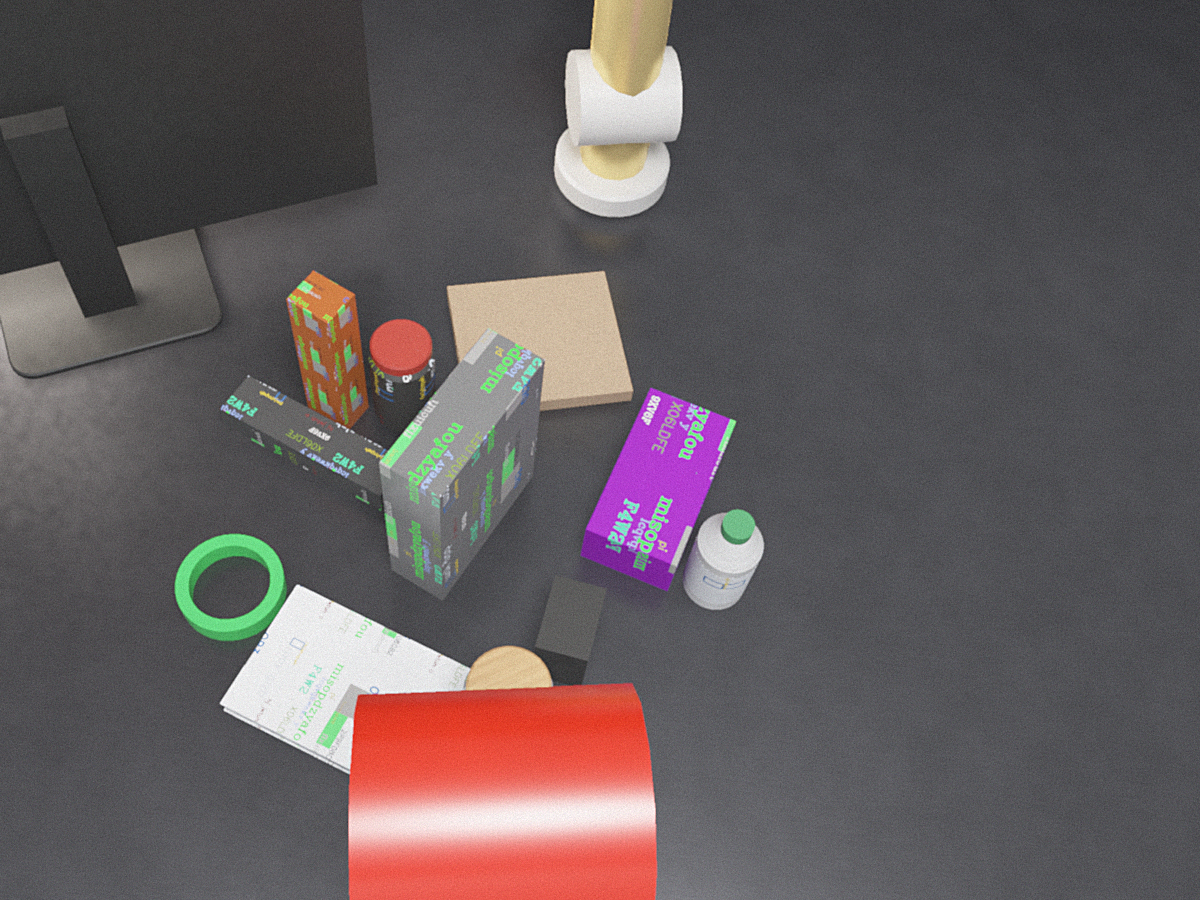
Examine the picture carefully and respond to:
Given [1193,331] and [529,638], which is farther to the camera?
[1193,331]

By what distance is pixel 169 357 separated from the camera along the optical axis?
1319 millimetres

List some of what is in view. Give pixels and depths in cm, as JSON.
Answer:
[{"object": "box", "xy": [551, 331], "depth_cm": 135.8}]

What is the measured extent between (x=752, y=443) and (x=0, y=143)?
30.91 inches

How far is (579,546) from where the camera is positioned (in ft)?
4.129

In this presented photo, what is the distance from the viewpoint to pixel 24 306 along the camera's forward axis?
4.331 ft

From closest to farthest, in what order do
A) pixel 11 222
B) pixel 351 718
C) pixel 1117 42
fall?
1. pixel 351 718
2. pixel 11 222
3. pixel 1117 42

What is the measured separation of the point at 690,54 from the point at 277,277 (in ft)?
2.038

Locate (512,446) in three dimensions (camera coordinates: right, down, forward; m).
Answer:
(-0.081, -0.003, 1.152)

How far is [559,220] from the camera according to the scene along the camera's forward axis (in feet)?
4.794

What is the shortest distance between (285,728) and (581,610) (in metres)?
0.287

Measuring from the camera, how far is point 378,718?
50.2cm

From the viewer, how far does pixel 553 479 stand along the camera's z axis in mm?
1293

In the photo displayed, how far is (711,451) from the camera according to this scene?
1.255m

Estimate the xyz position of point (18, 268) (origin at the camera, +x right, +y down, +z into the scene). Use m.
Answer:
(-0.589, -0.184, 1.259)

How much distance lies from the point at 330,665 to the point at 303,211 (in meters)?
0.558

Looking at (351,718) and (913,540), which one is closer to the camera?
(351,718)

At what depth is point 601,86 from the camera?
1336 mm
